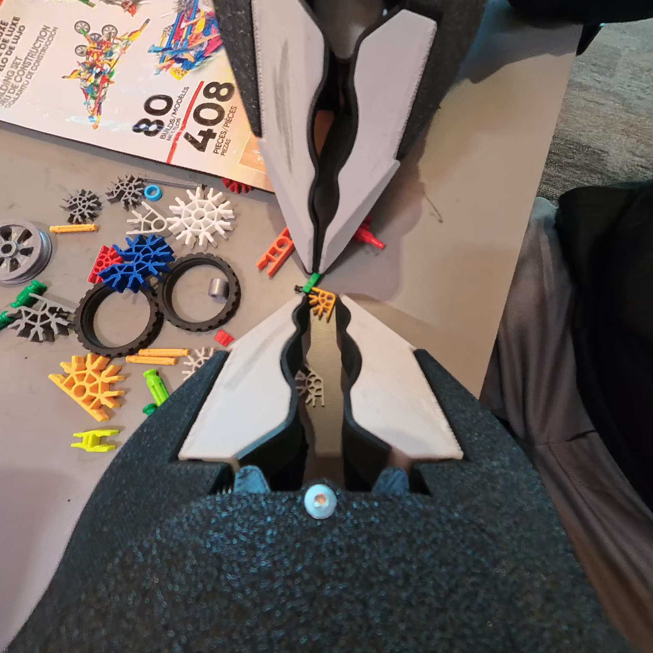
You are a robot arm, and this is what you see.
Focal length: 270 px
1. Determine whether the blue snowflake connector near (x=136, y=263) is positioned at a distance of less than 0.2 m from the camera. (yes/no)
Yes.
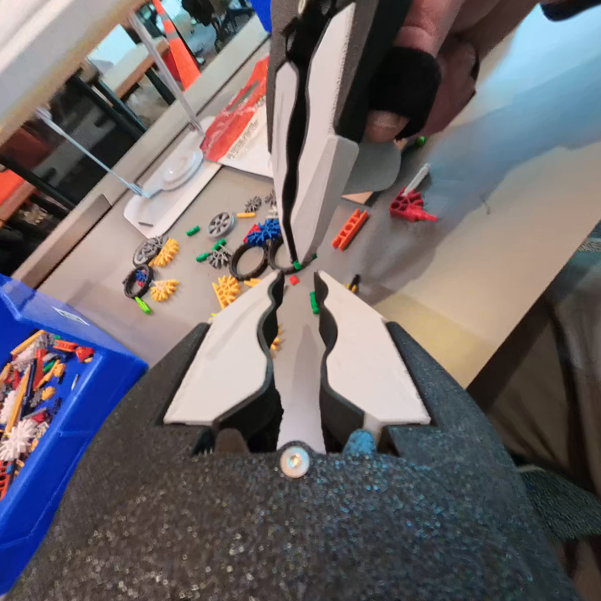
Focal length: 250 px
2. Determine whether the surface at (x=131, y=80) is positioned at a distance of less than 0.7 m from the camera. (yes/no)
No.
